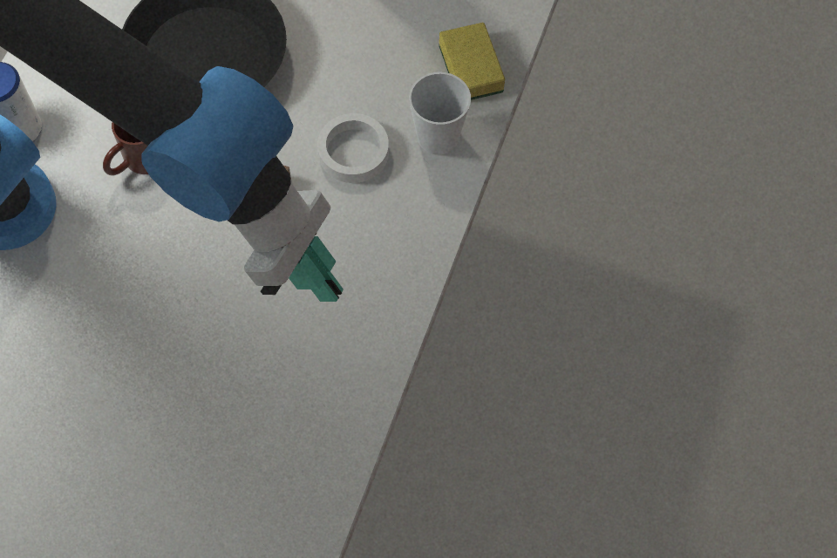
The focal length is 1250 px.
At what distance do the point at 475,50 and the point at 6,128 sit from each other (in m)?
0.659

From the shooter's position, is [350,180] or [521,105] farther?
[521,105]

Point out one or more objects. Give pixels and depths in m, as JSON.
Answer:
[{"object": "cup", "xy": [438, 106], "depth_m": 1.764}]

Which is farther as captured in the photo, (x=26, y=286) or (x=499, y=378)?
(x=499, y=378)

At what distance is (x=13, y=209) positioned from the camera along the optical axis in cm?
166.4

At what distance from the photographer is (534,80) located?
2.817m

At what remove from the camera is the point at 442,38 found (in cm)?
181.3

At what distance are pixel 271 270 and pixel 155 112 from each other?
18.9 cm

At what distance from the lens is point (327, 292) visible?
1.294 meters

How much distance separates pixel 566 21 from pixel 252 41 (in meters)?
1.223

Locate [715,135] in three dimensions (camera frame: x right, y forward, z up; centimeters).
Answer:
(65.6, 276.0, 31.7)

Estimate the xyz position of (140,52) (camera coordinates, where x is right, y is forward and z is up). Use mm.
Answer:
(-256, 1149, 208)

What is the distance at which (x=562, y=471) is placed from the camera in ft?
7.972

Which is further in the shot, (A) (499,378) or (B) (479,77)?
(A) (499,378)

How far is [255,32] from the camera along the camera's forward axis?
72.81 inches

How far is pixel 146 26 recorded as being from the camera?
1835 mm

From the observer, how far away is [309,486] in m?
1.561

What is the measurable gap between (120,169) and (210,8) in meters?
0.308
